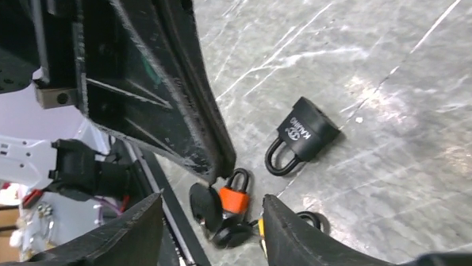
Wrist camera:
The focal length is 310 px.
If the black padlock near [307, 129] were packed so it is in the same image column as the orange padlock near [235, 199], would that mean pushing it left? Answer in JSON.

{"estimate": "yes"}

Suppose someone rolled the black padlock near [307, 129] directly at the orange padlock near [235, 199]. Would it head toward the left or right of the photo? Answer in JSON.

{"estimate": "left"}

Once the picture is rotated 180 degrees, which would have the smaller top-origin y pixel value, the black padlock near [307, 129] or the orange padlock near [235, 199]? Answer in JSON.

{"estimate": "the orange padlock"}

